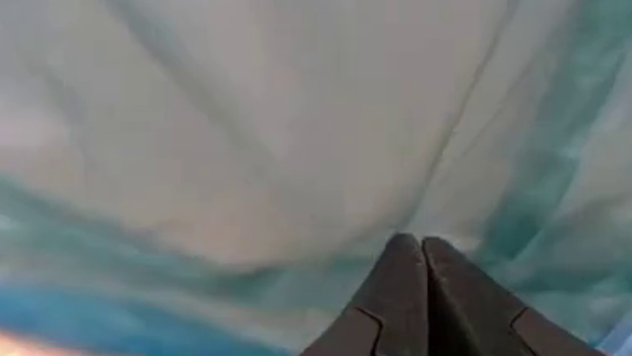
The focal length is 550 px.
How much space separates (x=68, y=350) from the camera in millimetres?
194

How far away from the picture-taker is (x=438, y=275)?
3.28 inches

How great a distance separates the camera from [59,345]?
19.4 cm

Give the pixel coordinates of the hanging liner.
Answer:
[337,63]

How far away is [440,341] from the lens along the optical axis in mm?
81

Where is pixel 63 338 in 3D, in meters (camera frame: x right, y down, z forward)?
(-0.084, 0.054, 0.193)

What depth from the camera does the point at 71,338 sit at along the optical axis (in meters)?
0.193

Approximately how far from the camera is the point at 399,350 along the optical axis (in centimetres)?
6.2

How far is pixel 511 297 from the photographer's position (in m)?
0.075

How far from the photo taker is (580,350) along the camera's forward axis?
0.197ft
